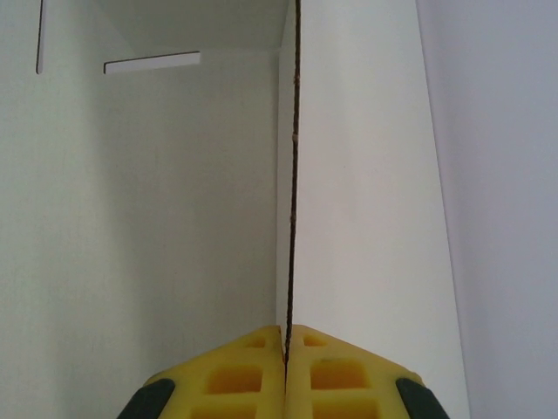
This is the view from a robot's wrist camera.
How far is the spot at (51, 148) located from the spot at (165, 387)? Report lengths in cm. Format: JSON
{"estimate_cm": 14.9}
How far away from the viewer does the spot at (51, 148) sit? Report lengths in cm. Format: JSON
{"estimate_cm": 16.3}
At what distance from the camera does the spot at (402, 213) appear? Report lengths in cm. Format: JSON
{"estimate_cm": 39.8}
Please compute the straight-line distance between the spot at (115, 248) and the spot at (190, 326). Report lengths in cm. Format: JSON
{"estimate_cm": 6.9}
